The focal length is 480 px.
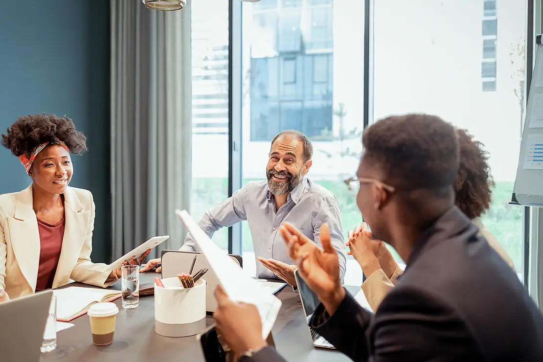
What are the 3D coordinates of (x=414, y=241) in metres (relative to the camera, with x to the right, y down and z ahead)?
(0.28, 0.12, 0.93)

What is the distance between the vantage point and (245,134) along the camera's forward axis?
395cm

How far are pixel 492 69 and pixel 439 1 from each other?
610 mm

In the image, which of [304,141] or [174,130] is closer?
[304,141]

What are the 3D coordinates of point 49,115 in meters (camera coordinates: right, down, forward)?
(-1.20, -0.36, 2.57)

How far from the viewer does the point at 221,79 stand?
12.8ft

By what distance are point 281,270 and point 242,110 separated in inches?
88.5

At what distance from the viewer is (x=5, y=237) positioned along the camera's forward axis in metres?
2.12

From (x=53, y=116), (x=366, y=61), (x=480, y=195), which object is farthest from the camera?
(x=366, y=61)

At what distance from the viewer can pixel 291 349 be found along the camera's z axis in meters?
1.38

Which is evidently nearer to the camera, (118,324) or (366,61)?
(118,324)

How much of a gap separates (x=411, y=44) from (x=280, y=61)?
1017mm

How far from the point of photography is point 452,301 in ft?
2.48

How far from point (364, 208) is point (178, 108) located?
3117 millimetres

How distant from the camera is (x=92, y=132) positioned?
3.99m

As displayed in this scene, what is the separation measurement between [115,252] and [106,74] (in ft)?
4.99

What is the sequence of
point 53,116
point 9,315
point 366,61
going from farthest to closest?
point 366,61, point 53,116, point 9,315

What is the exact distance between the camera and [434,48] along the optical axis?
3395 millimetres

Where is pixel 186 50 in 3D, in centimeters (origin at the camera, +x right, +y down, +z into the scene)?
(-69, -106, 386)

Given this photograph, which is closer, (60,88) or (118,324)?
(118,324)

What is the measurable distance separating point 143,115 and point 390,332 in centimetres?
354

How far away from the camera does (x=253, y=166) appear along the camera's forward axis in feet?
13.0

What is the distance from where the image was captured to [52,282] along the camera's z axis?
7.45ft
